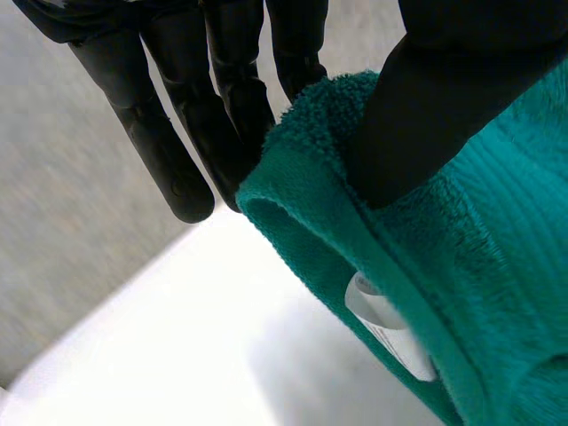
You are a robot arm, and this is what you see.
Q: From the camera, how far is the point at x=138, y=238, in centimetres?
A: About 64.6 cm from the camera.
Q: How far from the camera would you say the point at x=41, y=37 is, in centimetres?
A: I'd estimate 53.4 cm.
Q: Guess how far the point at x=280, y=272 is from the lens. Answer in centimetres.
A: Approximately 36.8 cm.
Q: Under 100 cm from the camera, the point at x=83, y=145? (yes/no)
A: yes
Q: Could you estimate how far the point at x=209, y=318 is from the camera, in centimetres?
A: I'd estimate 37.5 cm.
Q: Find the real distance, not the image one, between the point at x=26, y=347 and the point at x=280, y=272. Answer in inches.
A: I'd say 20.7 in.
